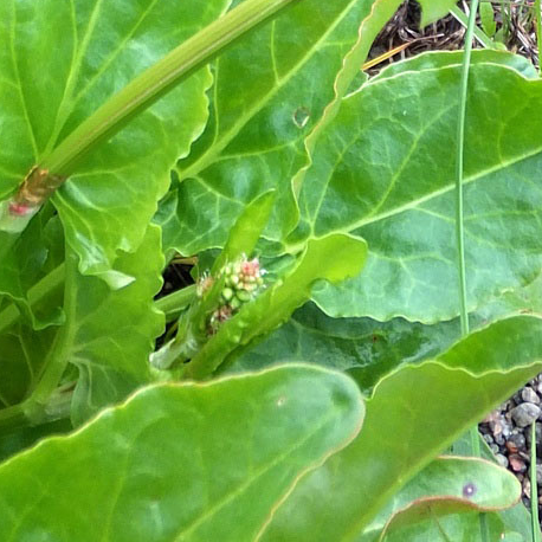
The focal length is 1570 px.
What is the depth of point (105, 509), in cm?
30.9
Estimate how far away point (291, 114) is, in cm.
42.5
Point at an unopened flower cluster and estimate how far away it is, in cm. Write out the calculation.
Location: (231, 289)
Opposite edges: (206, 329), (258, 259)
Size in pixels = √((258 - 206)² + (329 - 259)²) = 87 px
Physical size ≈ 2.1 cm
Depth = focal length · physical size / size in pixels = 1570 · 2.1 / 87 = 37.9 cm
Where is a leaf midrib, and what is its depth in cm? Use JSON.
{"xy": [469, 178], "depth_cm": 43.0}
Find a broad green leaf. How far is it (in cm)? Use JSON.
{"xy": [355, 497], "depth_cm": 35.8}
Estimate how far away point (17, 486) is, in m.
0.308
